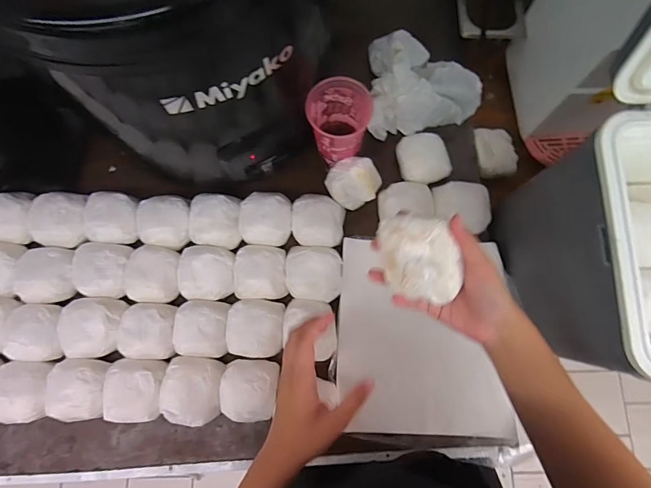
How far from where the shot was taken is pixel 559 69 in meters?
0.58

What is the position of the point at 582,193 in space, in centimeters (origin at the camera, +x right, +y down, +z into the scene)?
(25.7, -5.1, 38.2)

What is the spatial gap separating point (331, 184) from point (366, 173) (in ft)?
0.18

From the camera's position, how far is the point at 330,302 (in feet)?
1.89

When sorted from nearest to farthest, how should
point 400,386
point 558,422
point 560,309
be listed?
point 558,422 → point 560,309 → point 400,386

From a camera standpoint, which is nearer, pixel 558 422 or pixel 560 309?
pixel 558 422

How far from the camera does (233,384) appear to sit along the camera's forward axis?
524 mm

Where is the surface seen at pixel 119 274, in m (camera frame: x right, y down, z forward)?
(-0.294, 0.043, 0.571)

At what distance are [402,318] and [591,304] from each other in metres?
0.24

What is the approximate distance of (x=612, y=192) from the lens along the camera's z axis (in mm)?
348

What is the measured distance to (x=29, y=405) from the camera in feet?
1.72

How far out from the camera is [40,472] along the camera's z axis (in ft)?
1.78

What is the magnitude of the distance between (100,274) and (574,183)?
0.61 metres

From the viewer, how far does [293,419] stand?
1.173 ft

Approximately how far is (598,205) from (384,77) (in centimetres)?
39.7

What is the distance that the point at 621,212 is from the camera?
1.129 feet

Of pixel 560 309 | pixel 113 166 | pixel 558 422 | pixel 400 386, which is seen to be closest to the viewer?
pixel 558 422

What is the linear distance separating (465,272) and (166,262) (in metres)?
0.42

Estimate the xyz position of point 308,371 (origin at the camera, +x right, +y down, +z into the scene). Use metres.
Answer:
(-0.016, 0.120, 0.366)

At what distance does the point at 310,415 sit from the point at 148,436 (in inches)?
12.87

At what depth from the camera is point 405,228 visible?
0.36m

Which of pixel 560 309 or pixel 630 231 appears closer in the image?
pixel 630 231

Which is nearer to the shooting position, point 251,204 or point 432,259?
point 432,259
